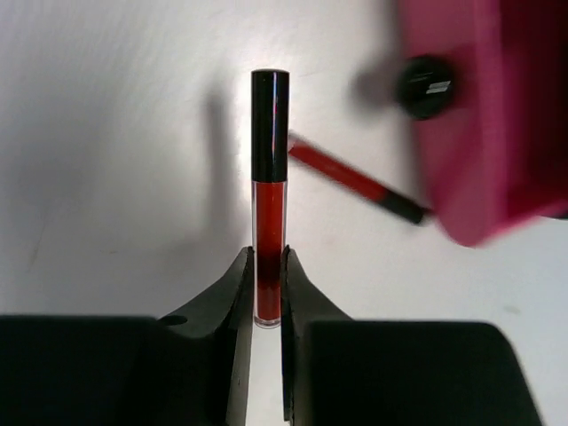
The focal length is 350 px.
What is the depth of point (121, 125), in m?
0.162
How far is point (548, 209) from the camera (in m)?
0.192
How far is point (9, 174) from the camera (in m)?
0.151
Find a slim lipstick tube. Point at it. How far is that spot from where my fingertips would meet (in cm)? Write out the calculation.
Where the fingertips would meet: at (269, 257), depth ≈ 14.9 cm
Slim lipstick tube: at (271, 83), depth ≈ 11.6 cm
Forward = object depth - fingertip depth = 11.6 - 14.9 = -3.3 cm
Right of the fingertips ≈ 0.2 cm
Down from the fingertips ≈ -6.1 cm
Straight-line distance = sqrt(forward^2 + right^2 + down^2) = sqrt((-3.3)^2 + 0.2^2 + (-6.1)^2) = 6.9 cm
